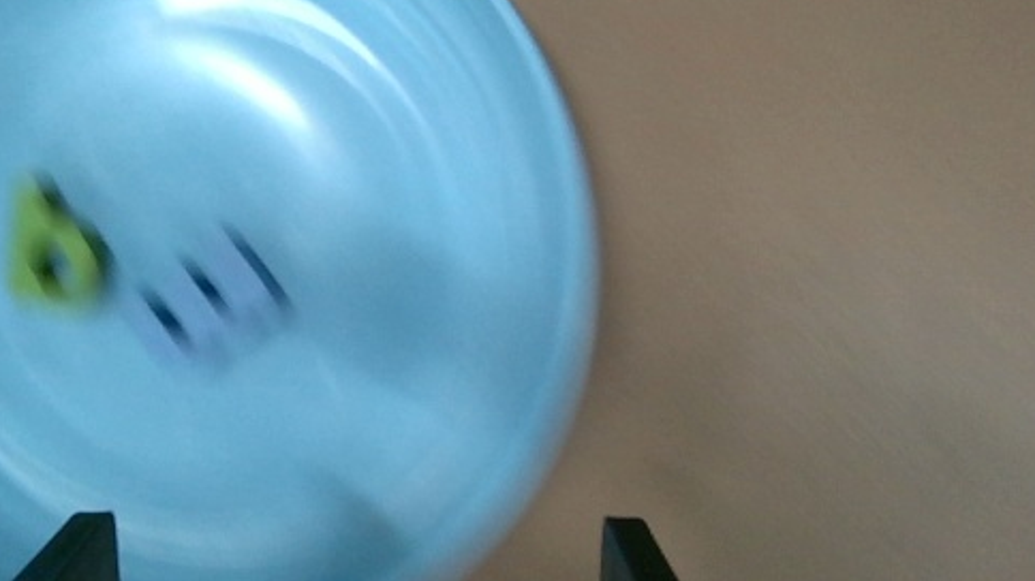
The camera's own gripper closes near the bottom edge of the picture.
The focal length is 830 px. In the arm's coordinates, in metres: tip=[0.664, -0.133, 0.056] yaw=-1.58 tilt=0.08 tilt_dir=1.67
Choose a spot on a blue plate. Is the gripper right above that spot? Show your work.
Blue plate: pixel (178, 189)
Spot straight below the gripper: (385, 477)
Gap right in the image ≈ -0.053 m
Gap up in the image ≈ 0.075 m
Image right, in the arm's axes = (cos(yaw), sin(yaw)) = (cos(-1.58), sin(-1.58)) = (-0.009, -1.000)
Image up, in the arm's axes = (-sin(yaw), cos(yaw)) = (1.000, -0.009)
Move = gap right × image right + gap up × image up = -0.053 × (-0.009, -1.000) + 0.075 × (1.000, -0.009) = (0.075, 0.052) m
Goal = tip + move = (0.664, -0.133) + (0.075, 0.052) = (0.739, -0.081) m
Length of the move = √(0.075² + 0.052²) = 0.091 m
Lined up (within 0.02 m)? 0.091 ≥ 0.02, so no
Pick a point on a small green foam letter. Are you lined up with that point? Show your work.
Small green foam letter: pixel (58, 261)
Spot straight below the gripper: (385, 477)
Gap right in the image ≈ -0.085 m
Gap up in the image ≈ 0.056 m
Image right, in the arm's axes = (cos(yaw), sin(yaw)) = (cos(-1.58), sin(-1.58)) = (-0.009, -1.000)
Image up, in the arm's axes = (-sin(yaw), cos(yaw)) = (1.000, -0.009)
Move = gap right × image right + gap up × image up = -0.085 × (-0.009, -1.000) + 0.056 × (1.000, -0.009) = (0.057, 0.084) m
Goal = tip + move = (0.664, -0.133) + (0.057, 0.084) = (0.721, -0.049) m
Length of the move = √(0.057² + 0.084²) = 0.102 m
Lined up (within 0.02 m)? 0.102 ≥ 0.02, so no
